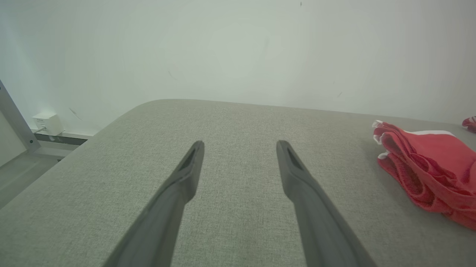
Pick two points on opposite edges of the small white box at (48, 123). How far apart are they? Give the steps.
True size: about 10.0 cm
Endpoints: (48, 112), (48, 135)
Size in the image = 135 - 112 = 23 px
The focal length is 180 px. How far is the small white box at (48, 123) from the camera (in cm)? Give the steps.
Depth = focal length * true size / size in the image = 180 * 10.0 / 23 = 78.3 cm
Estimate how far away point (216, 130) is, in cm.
33.7
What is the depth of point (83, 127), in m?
0.773
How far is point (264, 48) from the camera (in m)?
0.557
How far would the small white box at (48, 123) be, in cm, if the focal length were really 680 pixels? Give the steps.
Depth = focal length * true size / size in the image = 680 * 10.0 / 23 = 295.7 cm
